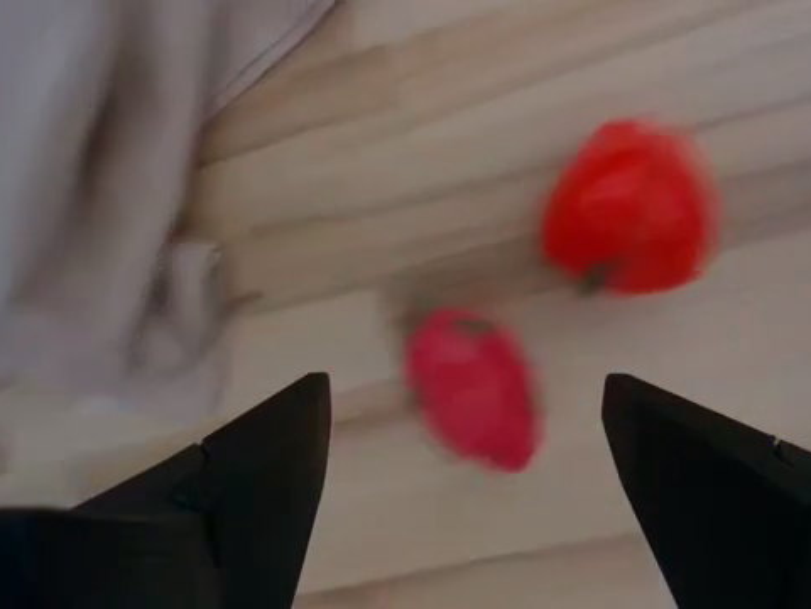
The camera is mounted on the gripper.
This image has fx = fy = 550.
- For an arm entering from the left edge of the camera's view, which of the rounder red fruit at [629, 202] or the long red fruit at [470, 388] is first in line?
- The long red fruit.
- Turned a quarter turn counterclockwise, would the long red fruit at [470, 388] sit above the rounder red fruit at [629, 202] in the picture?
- No.
